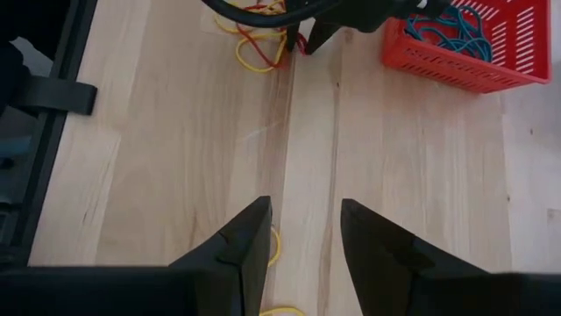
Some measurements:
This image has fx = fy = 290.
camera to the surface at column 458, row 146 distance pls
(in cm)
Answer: The camera is 29.1 cm from the surface at column 458, row 146.
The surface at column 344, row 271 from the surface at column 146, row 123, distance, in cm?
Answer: The distance is about 21.2 cm.
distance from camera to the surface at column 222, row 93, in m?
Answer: Maybe 0.256 m.
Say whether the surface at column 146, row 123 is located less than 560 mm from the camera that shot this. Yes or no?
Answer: yes
